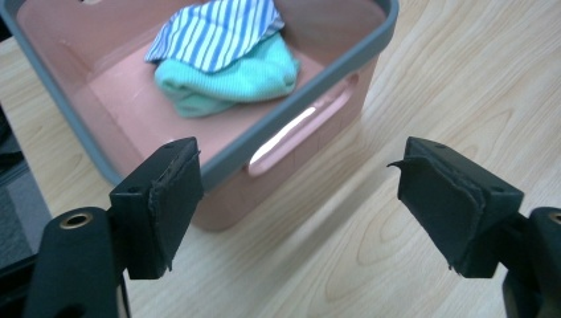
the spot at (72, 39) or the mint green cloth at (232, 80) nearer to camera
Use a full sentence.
Comparing the spot at (72, 39) with the mint green cloth at (232, 80), the nearer to the camera is the mint green cloth at (232, 80).
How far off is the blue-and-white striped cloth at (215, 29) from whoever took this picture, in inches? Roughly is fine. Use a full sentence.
The blue-and-white striped cloth at (215, 29) lies at roughly 10 inches from the camera.
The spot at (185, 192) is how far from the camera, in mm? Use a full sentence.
Measured from the camera, the spot at (185, 192) is 89 millimeters away.
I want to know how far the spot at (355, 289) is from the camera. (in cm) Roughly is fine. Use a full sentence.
The range from the camera to the spot at (355, 289) is 17 centimeters.
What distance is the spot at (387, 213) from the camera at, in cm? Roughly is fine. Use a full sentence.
The camera sees the spot at (387, 213) at a depth of 19 centimeters.
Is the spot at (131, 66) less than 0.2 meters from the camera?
no
